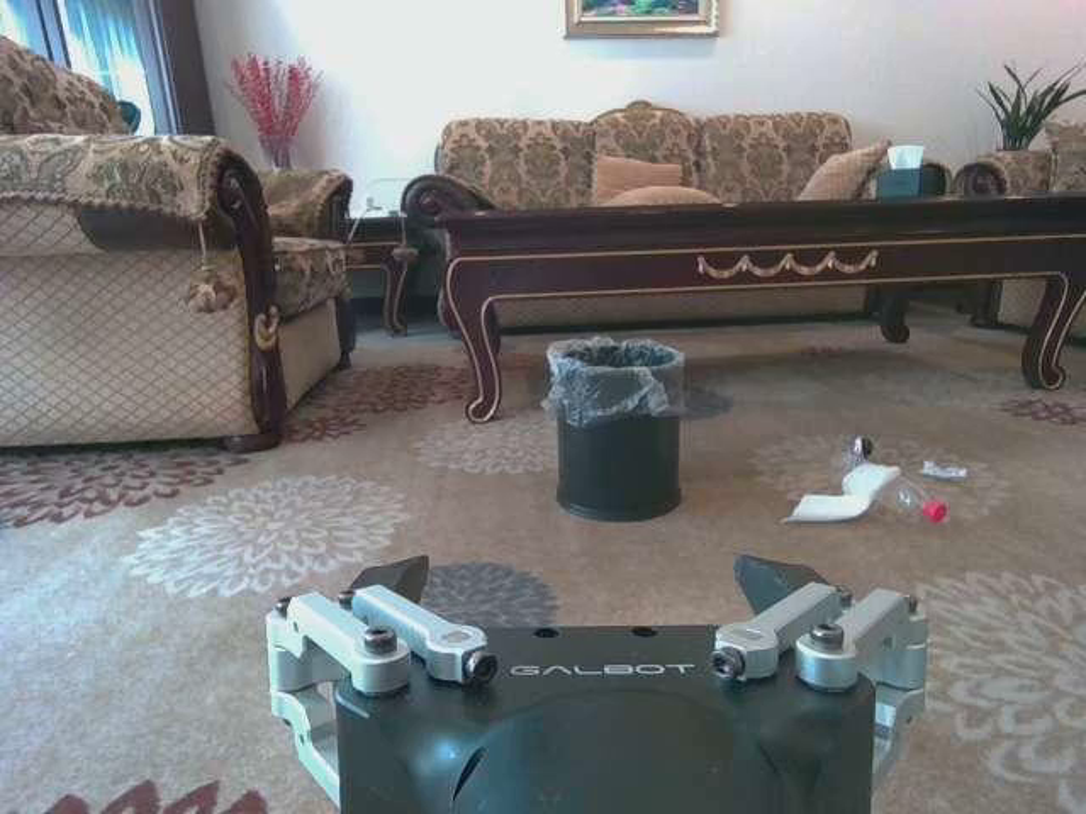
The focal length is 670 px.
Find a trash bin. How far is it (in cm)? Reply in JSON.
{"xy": [616, 390], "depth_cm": 107.1}
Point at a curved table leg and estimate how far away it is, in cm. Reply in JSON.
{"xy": [1049, 348], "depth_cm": 176.6}
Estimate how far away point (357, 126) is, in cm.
343.1
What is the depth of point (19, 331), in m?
1.38
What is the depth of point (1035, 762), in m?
0.61
